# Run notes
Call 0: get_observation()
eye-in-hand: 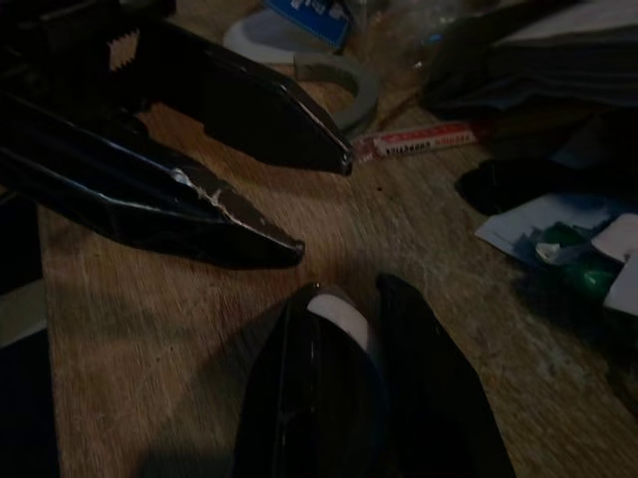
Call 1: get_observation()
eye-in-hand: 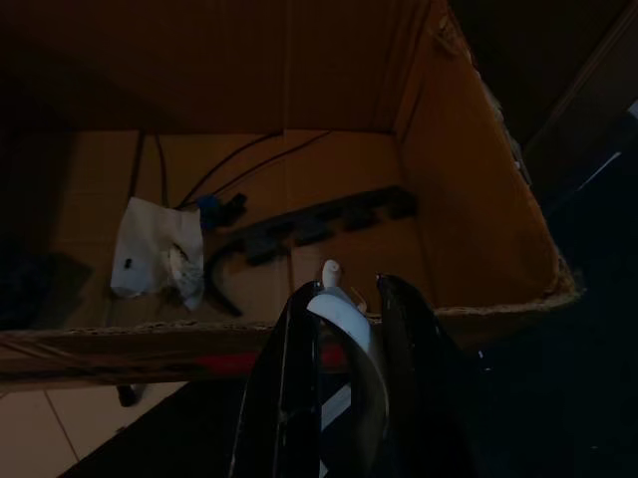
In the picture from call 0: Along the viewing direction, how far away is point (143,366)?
About 0.120 metres
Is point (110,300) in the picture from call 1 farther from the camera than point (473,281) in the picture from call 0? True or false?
True
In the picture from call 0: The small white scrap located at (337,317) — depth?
About 0.090 metres
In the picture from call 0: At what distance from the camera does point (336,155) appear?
About 0.124 metres
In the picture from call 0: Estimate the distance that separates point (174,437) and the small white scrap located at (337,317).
About 0.058 metres
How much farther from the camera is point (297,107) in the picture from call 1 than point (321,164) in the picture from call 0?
0.283 metres
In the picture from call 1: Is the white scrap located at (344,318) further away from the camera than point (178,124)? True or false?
False
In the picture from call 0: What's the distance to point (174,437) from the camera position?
About 0.107 metres
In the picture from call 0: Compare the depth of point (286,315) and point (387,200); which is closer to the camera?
Point (286,315)
